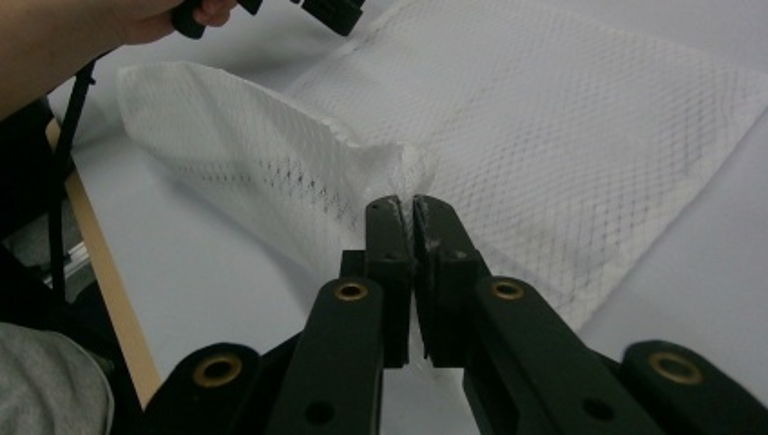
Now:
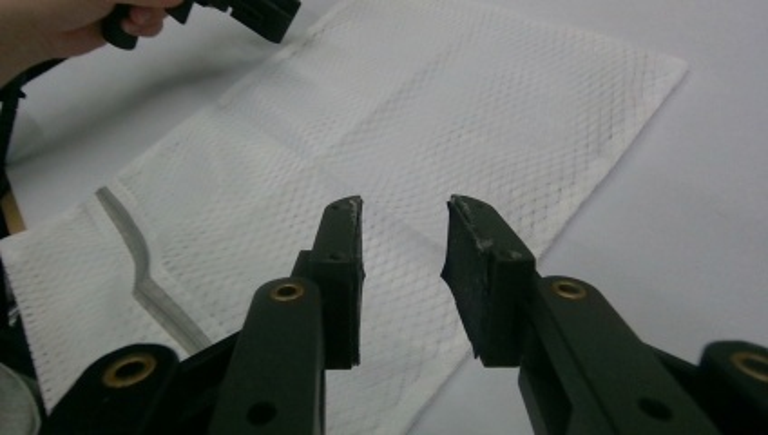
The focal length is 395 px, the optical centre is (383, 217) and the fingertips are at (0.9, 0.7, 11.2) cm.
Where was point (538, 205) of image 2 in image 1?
[624, 224]
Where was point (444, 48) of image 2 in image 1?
[515, 52]
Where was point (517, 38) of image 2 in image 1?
[592, 46]
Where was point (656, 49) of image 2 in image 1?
[747, 65]
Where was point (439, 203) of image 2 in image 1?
[517, 215]
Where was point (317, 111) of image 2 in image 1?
[383, 112]
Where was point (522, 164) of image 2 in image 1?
[604, 179]
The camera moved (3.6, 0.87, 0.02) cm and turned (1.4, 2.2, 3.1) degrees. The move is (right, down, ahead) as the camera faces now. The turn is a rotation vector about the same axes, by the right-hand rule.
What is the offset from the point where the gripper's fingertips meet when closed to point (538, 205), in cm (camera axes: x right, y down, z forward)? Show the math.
Same point in image 1: (624, 224)
Lens distortion: small
Corrected for the turn = (624, 224) rotated by (-1.4, -2.2, -3.1) degrees = (604, 221)
Parallax in x = 604 - 538 = 66 px
Pixels from centre = 604 - 383 = 221 px
Depth = (focal length · move right - pixels from centre · move ahead) / parallax = (395 · 3.6 - 221 · 0.02) / 66 = (1422 - 4.42) / 66 = 1417.58 / 66 = 21.5 cm
Right of the camera = (x - centre x) · depth / focal length = (538 - 383) · 21.5 / 395 = 8.4 cm
Down from the camera = (y - centre y) · depth / focal length = (205 - 217) · 21.5 / 395 = -0.7 cm
Offset = (right, down, depth) - fingertips = (8.4, -0.7, 21.5) - (0.9, 0.7, 11.2) = (7.5, -1.4, 10.3) cm
Between the fingers? no
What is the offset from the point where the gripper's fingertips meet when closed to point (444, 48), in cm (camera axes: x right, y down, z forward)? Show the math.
Same point in image 1: (515, 52)
Lens distortion: small
Corrected for the turn = (515, 52) rotated by (-1.4, -2.2, -3.1) degrees = (489, 59)
Parallax in x = 489 - 444 = 45 px
Pixels from centre = 489 - 383 = 106 px
Depth = (focal length · move right - pixels from centre · move ahead) / parallax = (395 · 3.6 - 106 · 0.02) / 45 = (1422 - 2.12) / 45 = 1419.88 / 45 = 31.6 cm
Right of the camera = (x - centre x) · depth / focal length = (444 - 383) · 31.6 / 395 = 4.9 cm
Down from the camera = (y - centre y) · depth / focal length = (48 - 217) · 31.6 / 395 = -13.5 cm
Offset = (right, down, depth) - fingertips = (4.9, -13.5, 31.6) - (0.9, 0.7, 11.2) = (4.0, -14.2, 20.4) cm
Between the fingers? no
